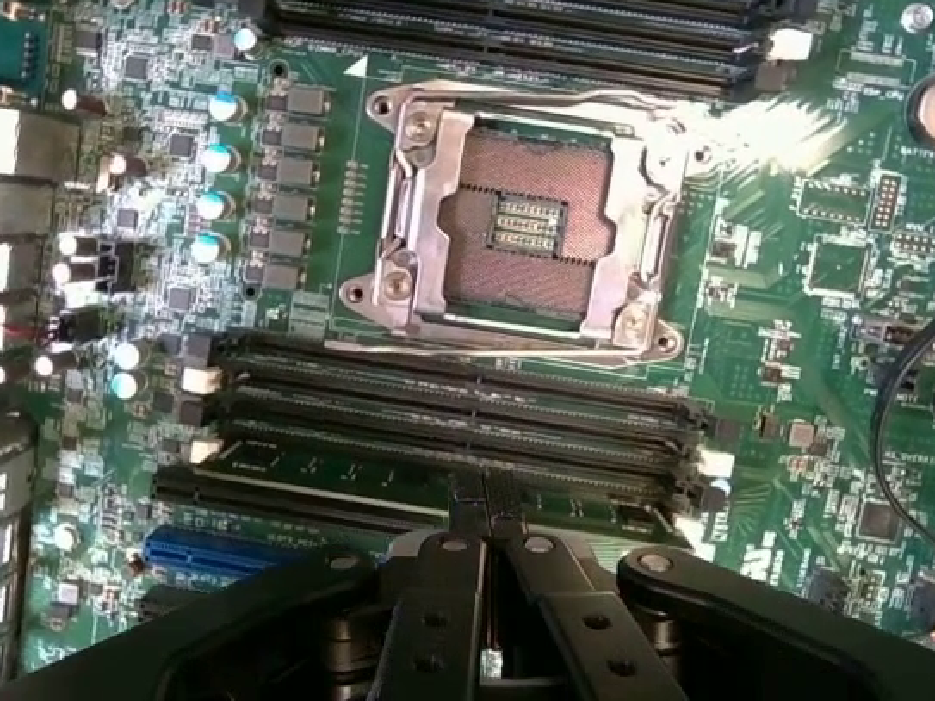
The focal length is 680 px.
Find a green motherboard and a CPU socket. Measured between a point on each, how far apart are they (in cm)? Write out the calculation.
Green motherboard: pixel (825, 228), depth ≈ 19.4 cm
CPU socket: pixel (531, 202), depth ≈ 19.7 cm
Gap in the image plane ≈ 8.5 cm
Depth gap = 19.7 - 19.4 = 0.3 cm
Total distance = √(gap in the image plane² + depth gap²) = √(8.5² + 0.3²) = 8.5 cm
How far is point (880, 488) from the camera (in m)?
0.183
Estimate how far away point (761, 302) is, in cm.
19.7
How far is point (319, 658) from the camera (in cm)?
9.6
